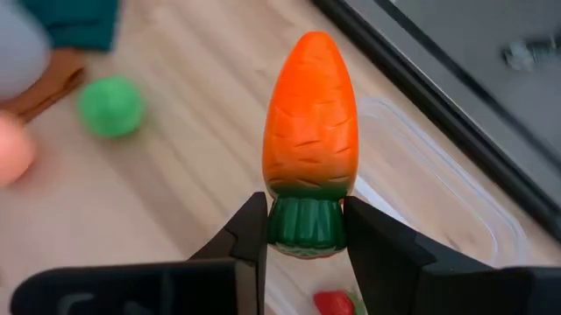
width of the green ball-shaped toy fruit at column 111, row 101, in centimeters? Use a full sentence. To grasp the green ball-shaped toy fruit at column 111, row 101, the gripper must open about 4.9cm.
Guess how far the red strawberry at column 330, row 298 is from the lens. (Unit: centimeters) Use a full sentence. The distance from the camera to the red strawberry at column 330, row 298 is 22.9cm.
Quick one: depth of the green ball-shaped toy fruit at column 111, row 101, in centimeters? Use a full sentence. In camera coordinates, the green ball-shaped toy fruit at column 111, row 101 has a depth of 22.3cm.
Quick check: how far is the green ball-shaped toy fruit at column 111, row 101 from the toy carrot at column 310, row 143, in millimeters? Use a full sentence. The Euclidean distance from the green ball-shaped toy fruit at column 111, row 101 to the toy carrot at column 310, row 143 measures 193mm.
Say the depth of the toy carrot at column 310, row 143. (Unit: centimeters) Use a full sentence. The camera is separated from the toy carrot at column 310, row 143 by 9.8cm.
